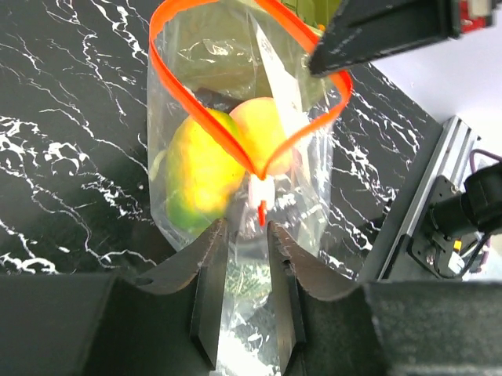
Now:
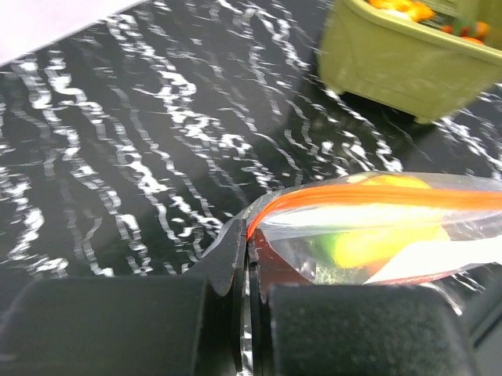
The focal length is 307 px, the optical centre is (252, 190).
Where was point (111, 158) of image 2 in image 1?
out of view
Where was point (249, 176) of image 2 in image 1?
[90, 194]
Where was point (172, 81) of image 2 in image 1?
out of view
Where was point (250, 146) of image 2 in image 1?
[86, 156]
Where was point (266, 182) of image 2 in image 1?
[115, 200]
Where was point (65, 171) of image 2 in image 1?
out of view
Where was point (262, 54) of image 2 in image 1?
[95, 43]
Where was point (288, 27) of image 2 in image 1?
[127, 14]
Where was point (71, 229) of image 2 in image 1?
out of view
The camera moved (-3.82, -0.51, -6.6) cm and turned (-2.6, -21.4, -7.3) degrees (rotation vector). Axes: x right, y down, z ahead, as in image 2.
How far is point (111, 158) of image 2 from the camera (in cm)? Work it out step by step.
Same point in image 1: out of view, so can't triangulate
Estimated depth ≈ 43.9 cm
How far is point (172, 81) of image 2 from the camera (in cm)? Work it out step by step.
Same point in image 1: out of view, so can't triangulate
Estimated depth ≈ 49.0 cm
